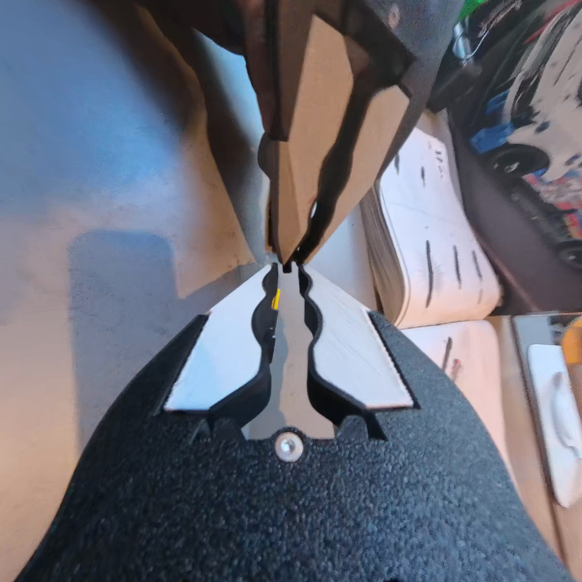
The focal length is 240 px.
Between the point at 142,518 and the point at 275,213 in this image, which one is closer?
the point at 142,518

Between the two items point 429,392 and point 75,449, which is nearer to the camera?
point 429,392

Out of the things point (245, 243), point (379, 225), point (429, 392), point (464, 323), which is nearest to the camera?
point (429, 392)

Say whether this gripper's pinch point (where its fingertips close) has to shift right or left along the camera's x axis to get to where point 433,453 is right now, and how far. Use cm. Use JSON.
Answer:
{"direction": "right", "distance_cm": 3.2}

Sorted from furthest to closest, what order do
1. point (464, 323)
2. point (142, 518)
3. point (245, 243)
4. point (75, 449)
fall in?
1. point (464, 323)
2. point (245, 243)
3. point (75, 449)
4. point (142, 518)

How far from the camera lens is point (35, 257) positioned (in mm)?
118

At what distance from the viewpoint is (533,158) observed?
0.303 meters

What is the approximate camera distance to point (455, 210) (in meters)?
0.322

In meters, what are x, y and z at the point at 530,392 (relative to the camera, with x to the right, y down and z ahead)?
(0.360, 0.153, 0.367)

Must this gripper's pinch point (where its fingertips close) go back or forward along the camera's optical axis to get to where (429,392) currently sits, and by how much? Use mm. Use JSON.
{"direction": "back", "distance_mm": 85}

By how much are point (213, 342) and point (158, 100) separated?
7.04 inches

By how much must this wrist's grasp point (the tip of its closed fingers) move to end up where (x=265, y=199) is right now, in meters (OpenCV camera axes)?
(-0.020, -0.059, 0.040)

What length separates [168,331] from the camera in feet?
0.463

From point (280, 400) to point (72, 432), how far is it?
0.109m

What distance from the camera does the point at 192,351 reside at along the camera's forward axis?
0.079 metres

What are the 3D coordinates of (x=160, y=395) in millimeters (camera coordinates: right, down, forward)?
(-35, 28, 66)

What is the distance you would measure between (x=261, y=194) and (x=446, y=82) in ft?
1.127

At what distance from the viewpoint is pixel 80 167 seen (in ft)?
0.442

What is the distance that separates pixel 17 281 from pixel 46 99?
102 mm

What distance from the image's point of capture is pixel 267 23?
8.9cm

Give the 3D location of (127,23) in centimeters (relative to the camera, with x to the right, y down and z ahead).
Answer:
(-10.9, -17.9, 16.4)

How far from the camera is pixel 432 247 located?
25.2cm

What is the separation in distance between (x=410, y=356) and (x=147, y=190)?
0.550ft

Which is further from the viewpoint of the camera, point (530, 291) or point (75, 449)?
point (530, 291)

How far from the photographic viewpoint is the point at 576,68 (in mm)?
276

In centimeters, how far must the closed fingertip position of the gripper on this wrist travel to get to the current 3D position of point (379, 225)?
12.3

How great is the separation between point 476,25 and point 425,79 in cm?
42.6
